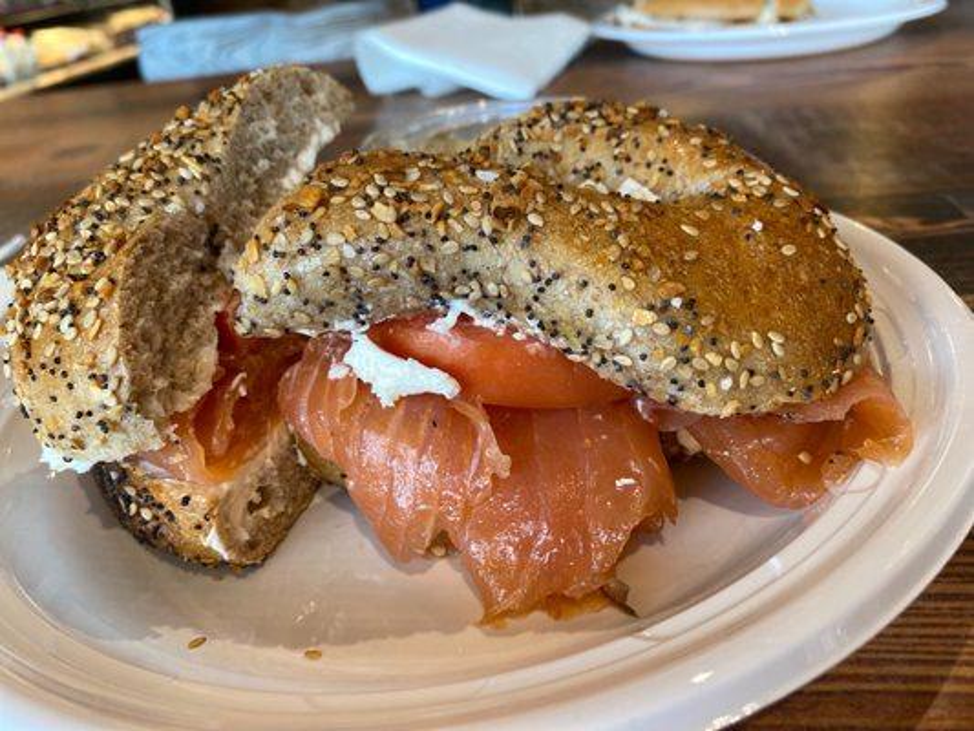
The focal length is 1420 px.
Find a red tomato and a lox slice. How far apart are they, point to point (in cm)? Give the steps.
Red tomato: at (497, 364), depth ~ 25.2 cm
Lox slice: at (488, 481), depth ~ 25.5 cm
Offset across the image ~ 2.1 cm
Depth offset = 25.5 - 25.2 = 0.3 cm
Total distance = sqrt(offset across the image**2 + depth offset**2) = sqrt(2.1**2 + 0.3**2) = 2.1 cm
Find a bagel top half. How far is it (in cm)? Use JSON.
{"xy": [580, 256], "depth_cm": 23.8}
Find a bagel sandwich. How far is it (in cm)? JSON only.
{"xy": [563, 342], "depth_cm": 24.2}
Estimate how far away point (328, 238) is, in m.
0.242
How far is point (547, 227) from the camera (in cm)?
24.0
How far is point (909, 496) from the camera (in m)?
0.226
